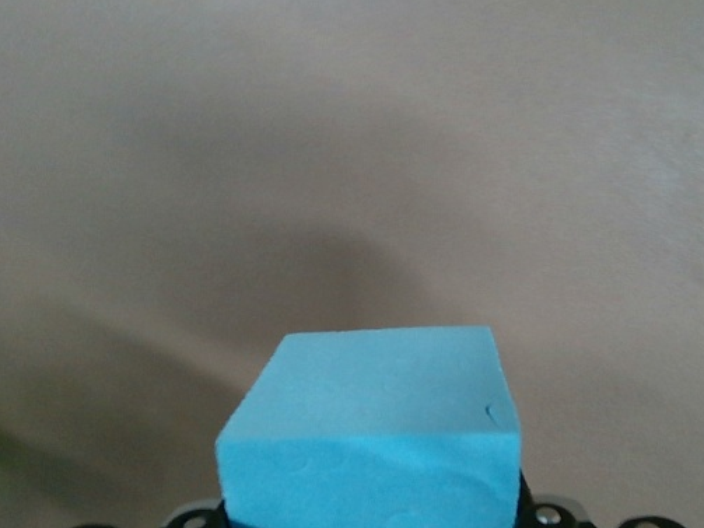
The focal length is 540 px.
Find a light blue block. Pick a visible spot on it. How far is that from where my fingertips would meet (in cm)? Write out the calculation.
Where the fingertips would meet: at (387, 462), depth ~ 16.4 cm
Light blue block: at (368, 453), depth ~ 10.1 cm
Forward = object depth - fingertip depth = 10.1 - 16.4 = -6.3 cm
Right of the fingertips ~ 0.1 cm
Down from the fingertips ~ -2.5 cm
Distance = sqrt(forward**2 + right**2 + down**2) = sqrt((-6.3)**2 + 0.1**2 + (-2.5)**2) = 6.8 cm
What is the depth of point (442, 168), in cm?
24.6
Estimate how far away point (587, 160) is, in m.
0.238
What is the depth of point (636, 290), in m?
0.247
